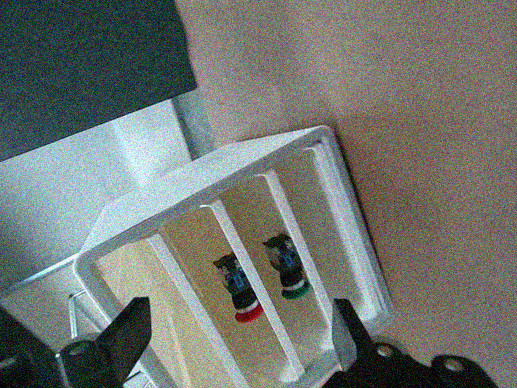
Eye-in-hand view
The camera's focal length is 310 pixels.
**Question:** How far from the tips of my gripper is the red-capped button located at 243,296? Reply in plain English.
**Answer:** roughly 20.8cm

